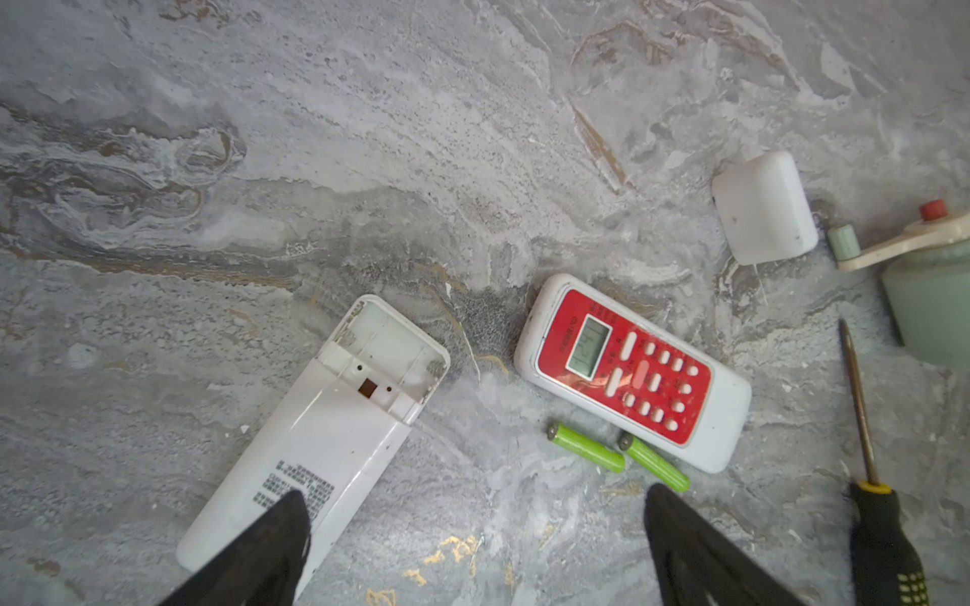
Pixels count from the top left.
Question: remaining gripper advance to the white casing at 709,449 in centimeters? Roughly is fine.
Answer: 7

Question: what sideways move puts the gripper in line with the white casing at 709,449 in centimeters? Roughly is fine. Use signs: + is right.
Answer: 13

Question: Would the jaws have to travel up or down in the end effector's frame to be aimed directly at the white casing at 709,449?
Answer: down

